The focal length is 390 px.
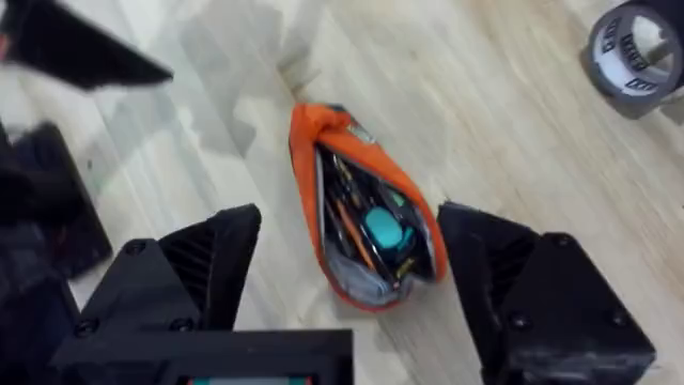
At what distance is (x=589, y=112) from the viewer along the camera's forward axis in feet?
1.376

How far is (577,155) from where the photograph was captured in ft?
1.362

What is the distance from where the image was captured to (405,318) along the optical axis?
1.376 feet

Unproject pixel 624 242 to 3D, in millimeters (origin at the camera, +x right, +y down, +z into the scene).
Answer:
(283, 56, 397)

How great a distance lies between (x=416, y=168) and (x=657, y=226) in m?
0.248

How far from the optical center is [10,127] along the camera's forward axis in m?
0.526

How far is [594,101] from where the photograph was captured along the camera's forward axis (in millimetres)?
420

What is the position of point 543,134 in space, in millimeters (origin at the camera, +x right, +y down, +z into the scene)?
(214, -57, 423)

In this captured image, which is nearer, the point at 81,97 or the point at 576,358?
the point at 576,358

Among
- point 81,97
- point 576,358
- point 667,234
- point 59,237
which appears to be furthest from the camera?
point 81,97

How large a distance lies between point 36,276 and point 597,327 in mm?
580

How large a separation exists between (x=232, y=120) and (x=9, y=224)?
0.266 metres

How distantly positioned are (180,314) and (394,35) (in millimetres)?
427

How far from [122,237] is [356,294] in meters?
0.308

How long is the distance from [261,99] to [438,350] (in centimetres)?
35.0

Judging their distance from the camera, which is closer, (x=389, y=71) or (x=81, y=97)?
(x=389, y=71)

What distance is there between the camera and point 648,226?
396 mm

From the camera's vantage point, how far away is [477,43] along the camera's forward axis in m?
0.448

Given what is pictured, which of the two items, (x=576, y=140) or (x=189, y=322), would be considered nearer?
(x=189, y=322)

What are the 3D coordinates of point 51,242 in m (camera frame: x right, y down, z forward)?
(-0.363, 0.068, 0.481)

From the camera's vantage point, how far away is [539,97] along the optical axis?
42.9 cm

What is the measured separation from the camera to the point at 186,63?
1.643 ft

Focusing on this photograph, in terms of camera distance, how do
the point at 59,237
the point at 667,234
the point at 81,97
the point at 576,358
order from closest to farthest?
the point at 576,358
the point at 667,234
the point at 59,237
the point at 81,97
